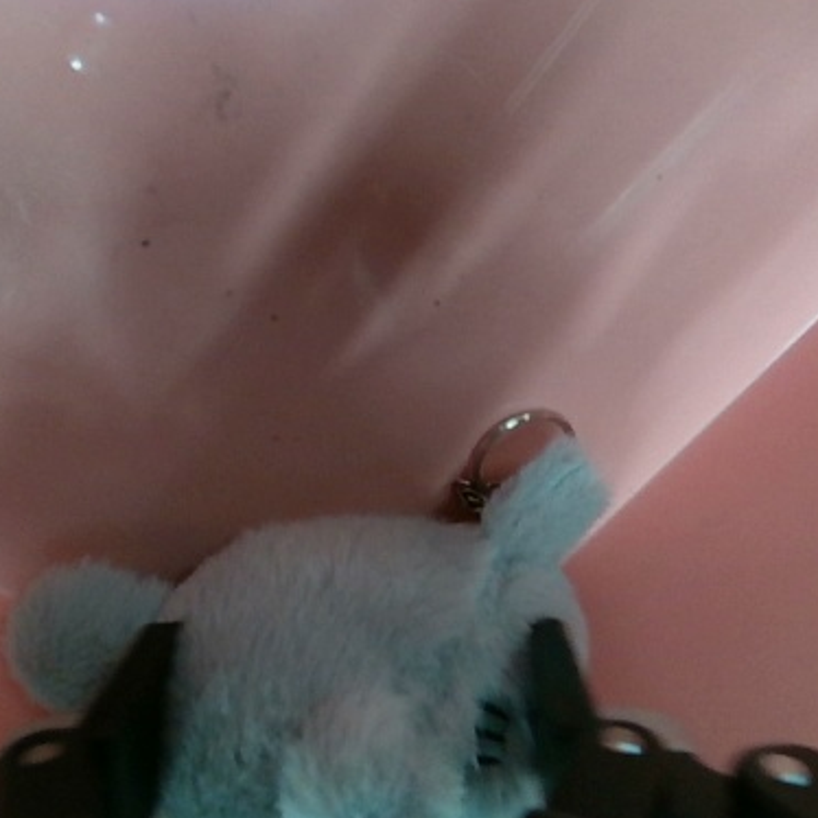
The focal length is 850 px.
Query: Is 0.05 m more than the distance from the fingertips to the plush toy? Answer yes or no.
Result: yes
